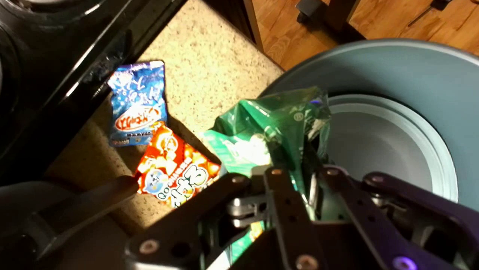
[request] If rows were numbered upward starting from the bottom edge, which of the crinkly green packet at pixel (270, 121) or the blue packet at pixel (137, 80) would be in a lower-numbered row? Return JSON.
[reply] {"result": "the crinkly green packet"}
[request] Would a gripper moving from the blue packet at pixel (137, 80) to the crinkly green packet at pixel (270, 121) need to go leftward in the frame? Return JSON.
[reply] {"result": "no"}
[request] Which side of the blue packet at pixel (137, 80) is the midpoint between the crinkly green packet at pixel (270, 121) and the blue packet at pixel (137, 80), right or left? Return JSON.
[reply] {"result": "right"}
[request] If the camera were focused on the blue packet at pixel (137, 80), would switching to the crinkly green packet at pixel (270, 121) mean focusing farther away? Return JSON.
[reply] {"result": "no"}
